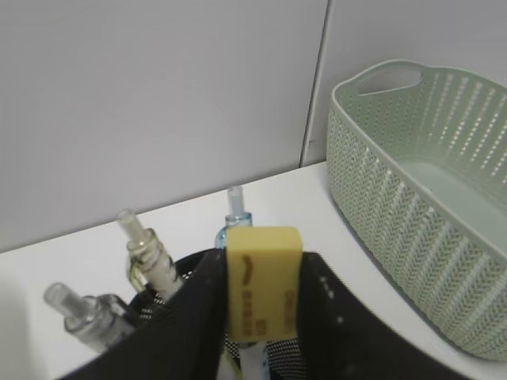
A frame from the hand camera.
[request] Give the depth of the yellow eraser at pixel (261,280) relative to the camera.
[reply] 10.7 centimetres.
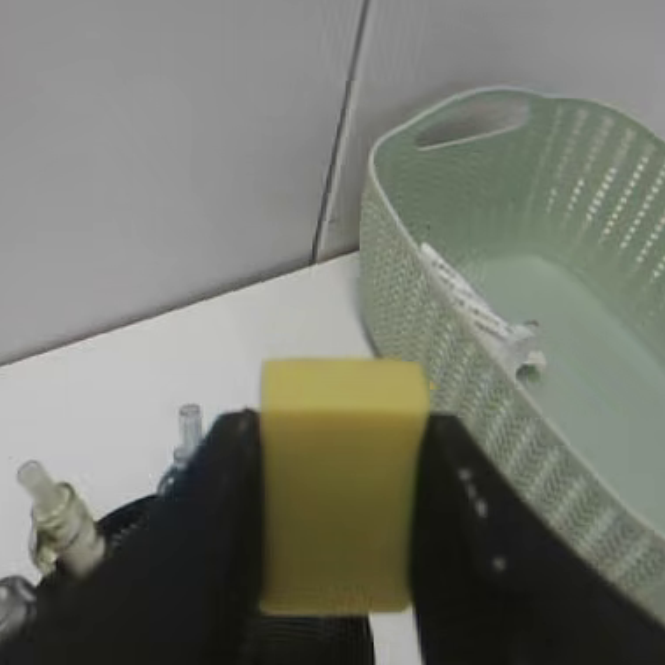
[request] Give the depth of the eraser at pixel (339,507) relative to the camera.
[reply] 10.9 centimetres.
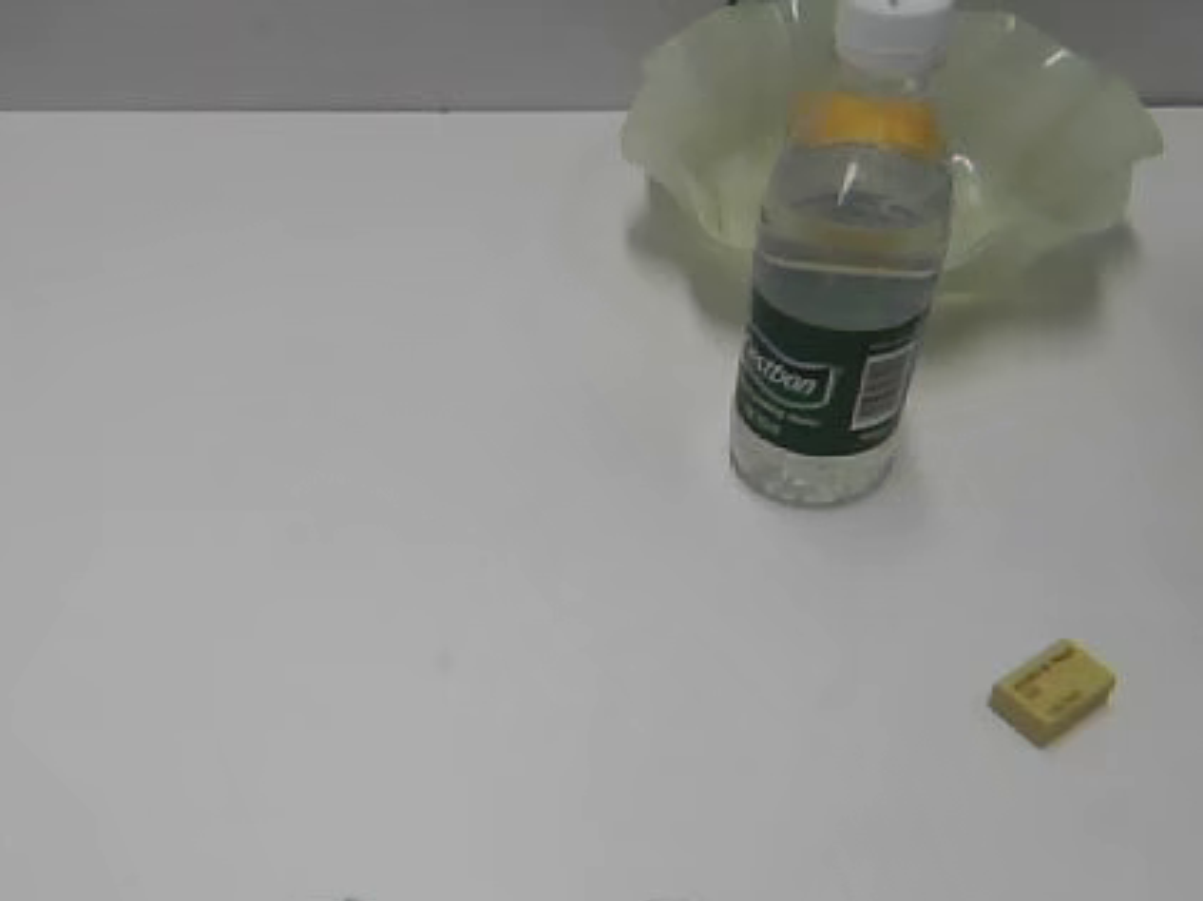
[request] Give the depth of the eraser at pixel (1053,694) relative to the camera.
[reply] 42.9 centimetres.
